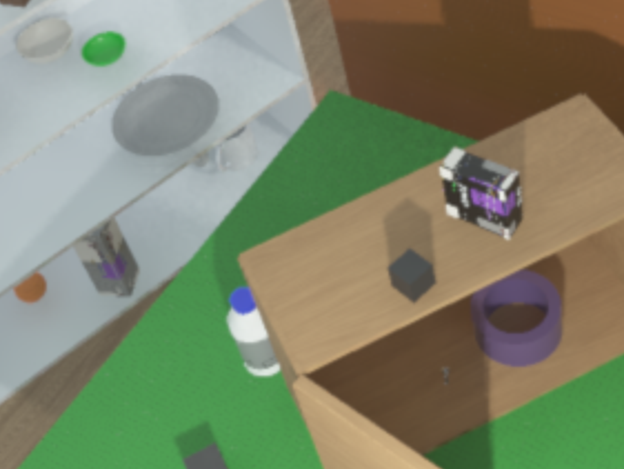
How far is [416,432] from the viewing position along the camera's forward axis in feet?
4.548

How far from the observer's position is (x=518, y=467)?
1345 mm

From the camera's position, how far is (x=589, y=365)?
4.582 feet

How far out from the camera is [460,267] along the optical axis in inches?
47.30

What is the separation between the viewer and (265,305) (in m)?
1.217

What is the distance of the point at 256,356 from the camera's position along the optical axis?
144.4 cm

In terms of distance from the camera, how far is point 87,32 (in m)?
2.166

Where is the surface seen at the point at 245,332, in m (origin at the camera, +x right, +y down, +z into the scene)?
(-0.078, 0.113, 1.409)

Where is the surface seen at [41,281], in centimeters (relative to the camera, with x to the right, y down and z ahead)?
(-54.7, 9.3, 240.9)

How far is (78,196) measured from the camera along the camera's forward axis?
7.399ft

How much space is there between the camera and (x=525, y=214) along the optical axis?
1.227 meters

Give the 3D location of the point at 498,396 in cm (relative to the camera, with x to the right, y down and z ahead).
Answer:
(21.4, 18.5, 139.4)
